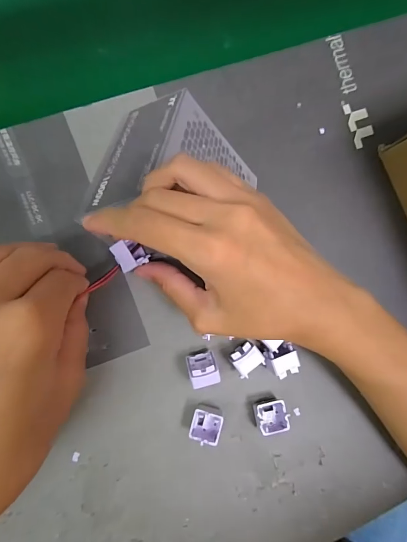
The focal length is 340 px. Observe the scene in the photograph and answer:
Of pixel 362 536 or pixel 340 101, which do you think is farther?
pixel 362 536

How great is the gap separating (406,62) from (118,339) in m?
0.306

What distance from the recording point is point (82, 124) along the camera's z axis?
0.230 meters

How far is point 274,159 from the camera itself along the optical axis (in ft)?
0.835

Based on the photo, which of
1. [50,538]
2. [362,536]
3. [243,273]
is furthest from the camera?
[362,536]

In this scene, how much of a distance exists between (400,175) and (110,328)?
237 millimetres

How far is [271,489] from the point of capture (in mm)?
248

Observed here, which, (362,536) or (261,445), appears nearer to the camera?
(261,445)

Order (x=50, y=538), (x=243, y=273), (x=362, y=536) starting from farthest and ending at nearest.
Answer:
(x=362, y=536) → (x=50, y=538) → (x=243, y=273)

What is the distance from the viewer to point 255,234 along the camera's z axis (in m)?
0.173

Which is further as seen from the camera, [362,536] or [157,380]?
[362,536]

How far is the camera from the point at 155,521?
0.241 meters

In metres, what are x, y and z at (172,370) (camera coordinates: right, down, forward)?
(-0.022, 0.071, 0.242)

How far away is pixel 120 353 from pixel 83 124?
0.518 feet

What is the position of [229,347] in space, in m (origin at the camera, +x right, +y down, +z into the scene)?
(0.018, 0.054, 0.244)

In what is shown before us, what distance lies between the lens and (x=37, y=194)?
230 millimetres

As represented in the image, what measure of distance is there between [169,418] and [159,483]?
0.155 feet

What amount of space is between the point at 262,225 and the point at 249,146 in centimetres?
10.3

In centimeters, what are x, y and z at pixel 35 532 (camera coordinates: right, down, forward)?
(-11.2, 17.5, 22.8)

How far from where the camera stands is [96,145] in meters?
0.233

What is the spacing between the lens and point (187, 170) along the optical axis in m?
0.190

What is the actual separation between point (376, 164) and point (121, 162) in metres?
0.189

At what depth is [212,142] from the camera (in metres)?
0.245
